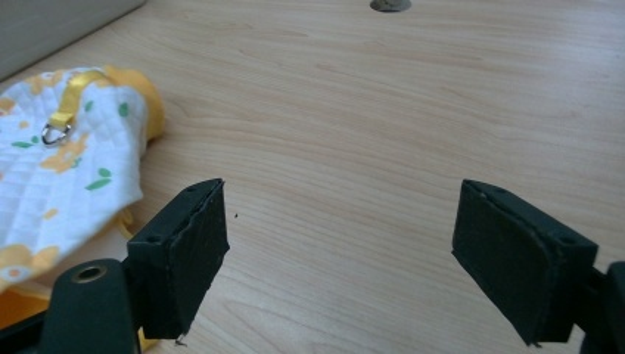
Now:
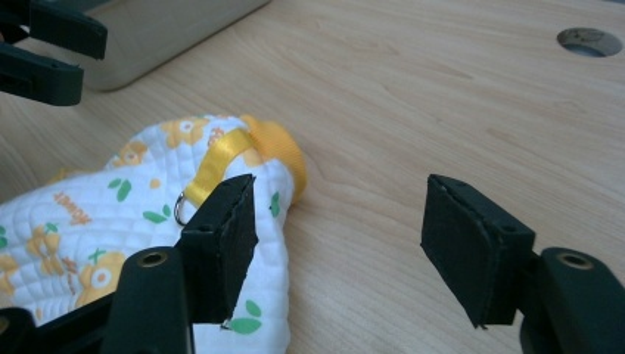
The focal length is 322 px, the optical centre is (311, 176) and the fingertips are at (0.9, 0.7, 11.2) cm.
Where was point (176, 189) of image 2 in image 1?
[42, 123]
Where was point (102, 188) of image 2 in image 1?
out of view
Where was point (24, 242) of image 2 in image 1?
out of view
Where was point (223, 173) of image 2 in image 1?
[80, 98]
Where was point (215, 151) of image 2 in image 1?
[73, 85]
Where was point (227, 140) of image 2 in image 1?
[83, 76]
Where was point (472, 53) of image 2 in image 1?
[308, 20]
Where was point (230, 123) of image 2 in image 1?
[88, 68]
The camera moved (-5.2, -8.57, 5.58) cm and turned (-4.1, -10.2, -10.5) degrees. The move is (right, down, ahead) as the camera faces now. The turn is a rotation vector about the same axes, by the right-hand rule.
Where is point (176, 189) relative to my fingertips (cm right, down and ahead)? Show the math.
Match in image 1: (42, 123)
Lens distortion: small
With the camera's turn undone = (42, 123) rotated by (4.1, 10.2, 10.5) degrees = (138, 68)
Shift in y = 68 − 189 = -121 px
Pixels from centre = 68 − 176 = -108 px
Depth = (focal length × move down − pixels from centre × move ahead) / shift = (322 × (-8.57) − (-108) × 5.58) / (-121) = (-2759.54 − (-602.64)) / (-121) = -2156.9 / (-121) = 17.8 cm
Right of the camera = (x − centre x) × depth / focal length = (176 − 311) × 17.8 / 322 = -7.5 cm
Down from the camera = (y − centre y) × depth / focal length = (189 − 176) × 17.8 / 322 = 0.7 cm
Offset = (right, down, depth) − fingertips = (-7.5, 0.7, 17.8) − (0.9, 0.7, 11.2) = (-8.4, 0.0, 6.6) cm
Between the fingers? no
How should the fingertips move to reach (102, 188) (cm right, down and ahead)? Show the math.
Match in image 1: out of view, so can't triangulate
Depth by eye ≈ 18.0 cm
Right of the camera = (x − centre x) × depth / focal length = (102 − 311) × 18.0 / 322 = -11.7 cm
Down from the camera = (y − centre y) × depth / focal length = (188 − 176) × 18.0 / 322 = 0.7 cm
Offset = (right, down, depth) − fingertips = (-11.7, 0.7, 18.0) − (0.9, 0.7, 11.2) = (-12.6, 0.0, 6.8) cm
Between the fingers? no
